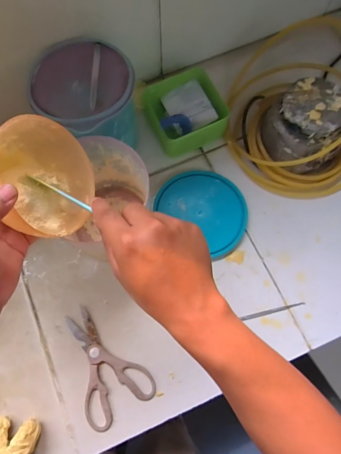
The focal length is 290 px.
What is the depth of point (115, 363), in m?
0.478
